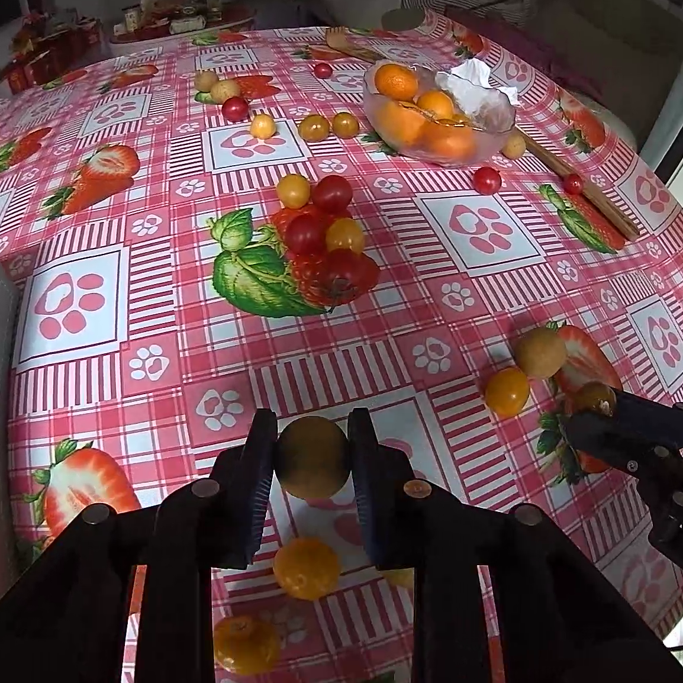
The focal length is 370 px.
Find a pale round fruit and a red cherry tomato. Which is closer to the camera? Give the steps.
Pale round fruit: at (540, 354), depth: about 14.7 cm
Red cherry tomato: at (333, 192), depth: about 19.7 cm
Depths: 14.7 < 19.7
Closer to the camera: pale round fruit
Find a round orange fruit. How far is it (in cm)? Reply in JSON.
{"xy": [396, 82], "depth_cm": 23.1}
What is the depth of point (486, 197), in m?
0.232
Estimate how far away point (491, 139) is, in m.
0.207
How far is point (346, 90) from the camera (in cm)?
31.6
